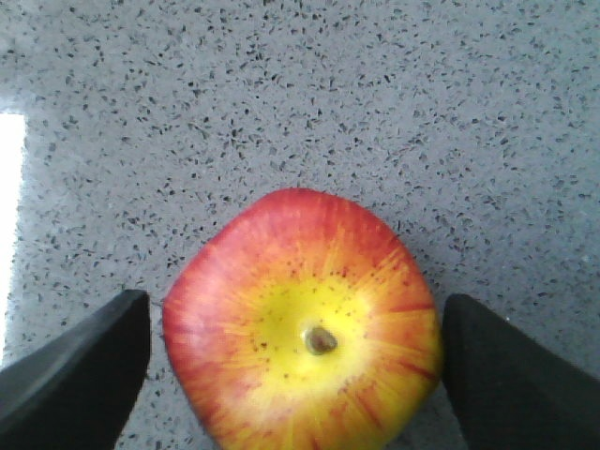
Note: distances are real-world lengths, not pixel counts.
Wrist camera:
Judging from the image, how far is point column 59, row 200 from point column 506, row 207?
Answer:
16.5 cm
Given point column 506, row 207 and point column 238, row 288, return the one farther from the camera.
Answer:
Point column 506, row 207
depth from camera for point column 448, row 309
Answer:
10.8 cm
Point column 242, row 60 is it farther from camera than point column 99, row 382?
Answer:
Yep
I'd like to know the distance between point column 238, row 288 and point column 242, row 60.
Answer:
12.5 cm
